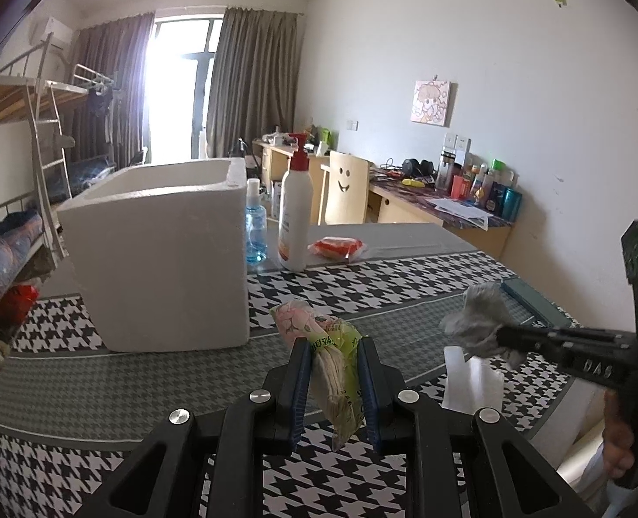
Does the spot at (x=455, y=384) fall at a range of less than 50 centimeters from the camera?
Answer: Yes.
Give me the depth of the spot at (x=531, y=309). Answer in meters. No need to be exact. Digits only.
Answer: 0.36
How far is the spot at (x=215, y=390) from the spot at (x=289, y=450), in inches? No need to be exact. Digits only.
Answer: 7
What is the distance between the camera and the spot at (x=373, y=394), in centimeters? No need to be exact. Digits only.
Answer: 8
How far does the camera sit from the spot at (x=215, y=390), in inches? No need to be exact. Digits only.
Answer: 8
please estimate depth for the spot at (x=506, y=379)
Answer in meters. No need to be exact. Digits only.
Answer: 0.23
